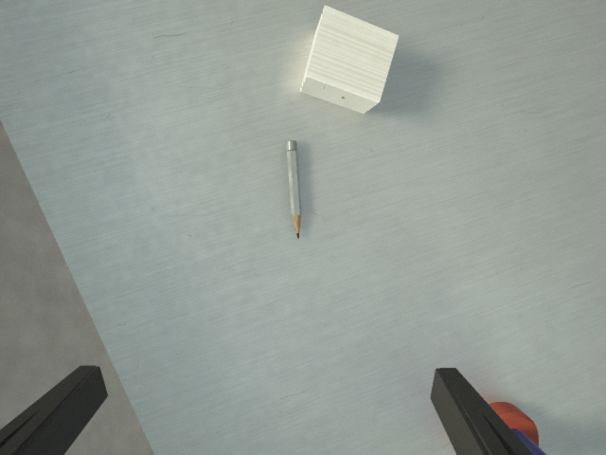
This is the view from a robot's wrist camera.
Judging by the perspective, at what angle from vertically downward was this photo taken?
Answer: 11°.
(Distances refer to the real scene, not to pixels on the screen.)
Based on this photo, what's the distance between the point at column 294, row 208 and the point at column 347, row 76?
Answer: 12.0 cm.
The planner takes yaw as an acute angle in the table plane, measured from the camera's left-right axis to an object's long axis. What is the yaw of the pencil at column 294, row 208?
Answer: 86°.
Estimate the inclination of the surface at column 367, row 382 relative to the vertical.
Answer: 90°.
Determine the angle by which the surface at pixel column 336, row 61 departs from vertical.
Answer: 90°.
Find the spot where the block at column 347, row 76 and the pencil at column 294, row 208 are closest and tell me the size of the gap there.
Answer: 4.5 cm.
